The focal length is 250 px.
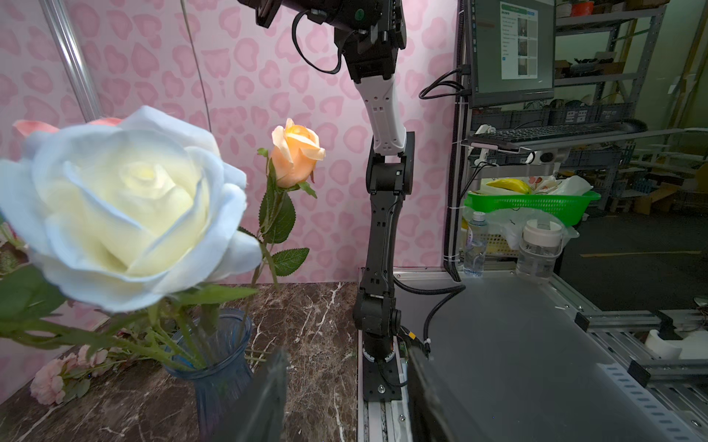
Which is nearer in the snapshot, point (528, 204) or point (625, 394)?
point (625, 394)

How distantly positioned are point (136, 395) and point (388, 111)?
690 mm

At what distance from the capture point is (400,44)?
0.314 m

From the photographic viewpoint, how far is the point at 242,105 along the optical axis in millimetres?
690

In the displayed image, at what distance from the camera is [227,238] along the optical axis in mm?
99

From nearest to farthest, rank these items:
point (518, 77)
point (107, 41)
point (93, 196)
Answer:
1. point (93, 196)
2. point (518, 77)
3. point (107, 41)

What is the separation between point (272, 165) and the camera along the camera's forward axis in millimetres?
226

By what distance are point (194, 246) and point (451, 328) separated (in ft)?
2.034

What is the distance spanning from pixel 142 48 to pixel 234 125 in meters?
0.282

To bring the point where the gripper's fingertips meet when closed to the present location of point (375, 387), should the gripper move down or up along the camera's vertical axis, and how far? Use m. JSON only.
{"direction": "down", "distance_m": 0.242}

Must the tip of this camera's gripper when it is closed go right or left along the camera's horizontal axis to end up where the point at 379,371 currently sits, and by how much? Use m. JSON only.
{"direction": "right", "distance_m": 0.066}

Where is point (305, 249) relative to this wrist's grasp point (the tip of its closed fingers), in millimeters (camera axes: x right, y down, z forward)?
(-50, -16, 212)

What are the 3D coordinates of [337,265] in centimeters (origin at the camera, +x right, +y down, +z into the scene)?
(-2.9, 14.6, 84.8)

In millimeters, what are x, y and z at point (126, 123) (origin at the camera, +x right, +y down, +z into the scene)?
(-94, -39, 105)

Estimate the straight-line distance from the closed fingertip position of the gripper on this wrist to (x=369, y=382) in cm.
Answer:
44.6

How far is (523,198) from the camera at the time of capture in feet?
2.395

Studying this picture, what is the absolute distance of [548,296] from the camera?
65.4cm

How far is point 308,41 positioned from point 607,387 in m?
0.923

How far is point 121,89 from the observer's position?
2.254 ft

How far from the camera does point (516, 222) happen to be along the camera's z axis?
0.730 meters

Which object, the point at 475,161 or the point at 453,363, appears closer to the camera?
the point at 453,363

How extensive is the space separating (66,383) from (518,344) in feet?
3.046

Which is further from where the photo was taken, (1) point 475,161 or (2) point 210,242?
(1) point 475,161

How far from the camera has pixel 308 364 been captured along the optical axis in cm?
52.4

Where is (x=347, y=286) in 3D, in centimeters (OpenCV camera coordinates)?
(0.3, 19.0, 75.8)

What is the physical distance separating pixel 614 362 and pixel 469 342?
0.854ft

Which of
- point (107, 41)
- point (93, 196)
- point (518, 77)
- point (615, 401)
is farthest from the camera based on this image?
point (107, 41)
